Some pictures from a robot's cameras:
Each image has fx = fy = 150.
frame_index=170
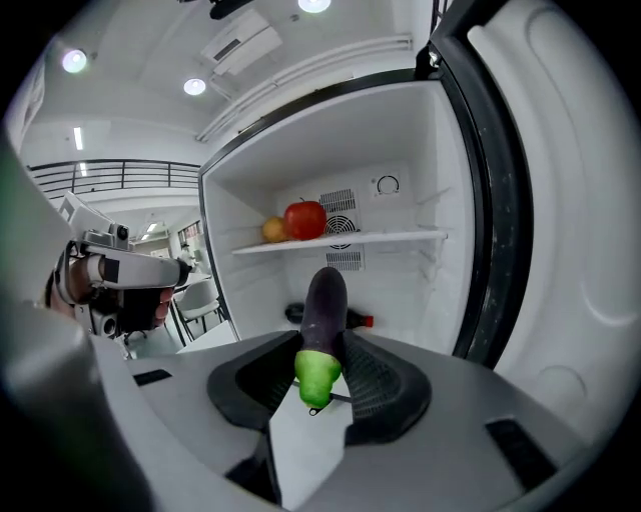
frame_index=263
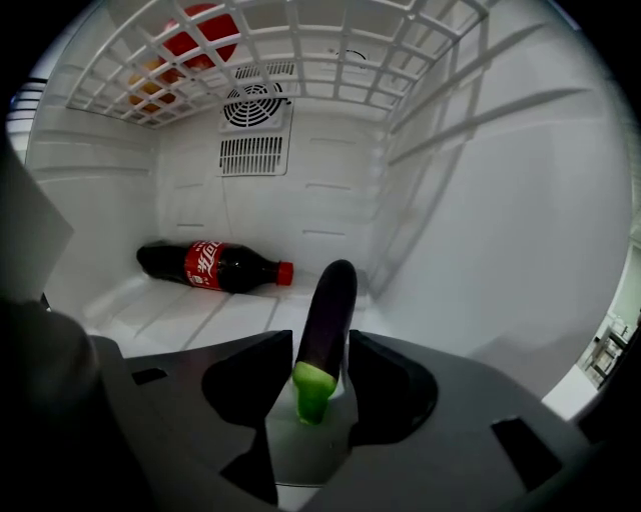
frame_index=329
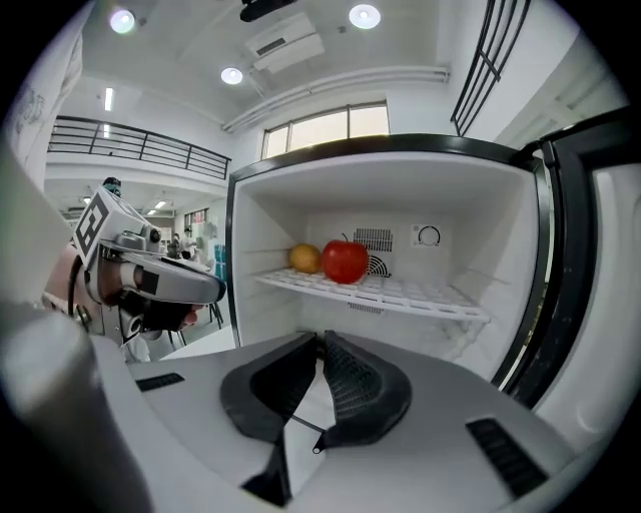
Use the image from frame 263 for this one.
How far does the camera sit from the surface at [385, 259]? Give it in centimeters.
around 15.2 cm
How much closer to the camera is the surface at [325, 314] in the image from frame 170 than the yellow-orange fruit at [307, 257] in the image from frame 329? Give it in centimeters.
17.5 cm
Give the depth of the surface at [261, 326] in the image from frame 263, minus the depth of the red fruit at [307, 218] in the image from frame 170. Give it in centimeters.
-11.6 cm
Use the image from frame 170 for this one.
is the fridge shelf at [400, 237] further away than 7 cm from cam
yes
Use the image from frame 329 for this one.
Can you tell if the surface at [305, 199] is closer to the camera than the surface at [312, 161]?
no
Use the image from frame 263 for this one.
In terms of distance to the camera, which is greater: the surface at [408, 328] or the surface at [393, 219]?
the surface at [393, 219]
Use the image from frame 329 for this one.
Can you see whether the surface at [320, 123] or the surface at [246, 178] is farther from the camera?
the surface at [320, 123]
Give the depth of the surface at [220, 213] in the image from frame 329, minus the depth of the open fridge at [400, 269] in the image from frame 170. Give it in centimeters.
371.4 cm
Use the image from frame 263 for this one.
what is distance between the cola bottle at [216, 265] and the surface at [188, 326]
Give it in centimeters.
around 7.1 cm
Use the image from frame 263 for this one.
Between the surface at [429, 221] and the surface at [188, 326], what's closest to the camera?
the surface at [429, 221]
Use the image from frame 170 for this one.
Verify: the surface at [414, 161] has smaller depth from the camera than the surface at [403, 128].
no
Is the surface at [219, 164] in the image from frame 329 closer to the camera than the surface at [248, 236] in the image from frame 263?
no
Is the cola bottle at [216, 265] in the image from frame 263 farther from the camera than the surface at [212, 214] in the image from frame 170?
no
